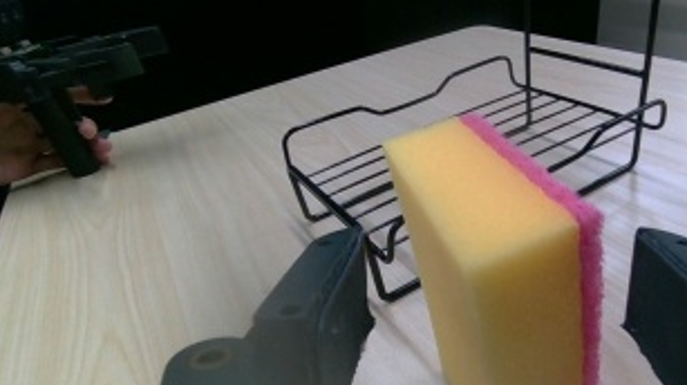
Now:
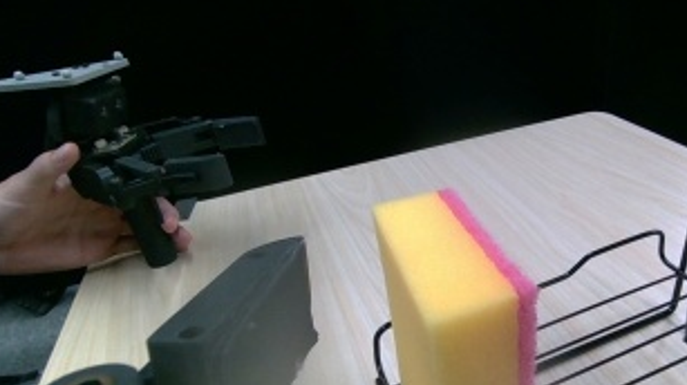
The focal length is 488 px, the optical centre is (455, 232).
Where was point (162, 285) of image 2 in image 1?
[91, 186]
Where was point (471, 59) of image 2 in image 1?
[365, 4]
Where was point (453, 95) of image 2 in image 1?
[353, 41]
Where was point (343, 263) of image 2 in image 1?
[260, 147]
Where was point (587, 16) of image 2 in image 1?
out of view
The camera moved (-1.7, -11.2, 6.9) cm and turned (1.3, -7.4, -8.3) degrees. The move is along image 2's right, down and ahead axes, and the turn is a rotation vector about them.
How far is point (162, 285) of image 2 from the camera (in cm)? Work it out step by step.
In image 1: (91, 186)
Lens distortion: small
Corrected for the turn = (91, 186) rotated by (-1.3, 7.4, 8.3) degrees = (190, 157)
Disparity in y = 157 - 285 = -128 px
Pixels from centre = 157 - 232 = -75 px
Depth = (focal length · move down - pixels from centre · move ahead) / disparity = (488 · (-11.2) - (-75) · 6.9) / (-128) = (-5465.6 - (-517.5)) / (-128) = -4948.1 / (-128) = 38.7 cm
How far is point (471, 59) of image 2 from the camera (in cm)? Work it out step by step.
In image 1: (365, 4)
Lens distortion: small
Corrected for the turn = (365, 4) rotated by (-1.3, 7.4, 8.3) degrees = (462, 14)
Disparity in y = 14 - 59 = -45 px
Pixels from centre = 14 - 232 = -218 px
Depth = (focal length · move down - pixels from centre · move ahead) / disparity = (488 · (-11.2) - (-218) · 6.9) / (-45) = (-5465.6 - (-1504.2)) / (-45) = -3961.4 / (-45) = 88.0 cm
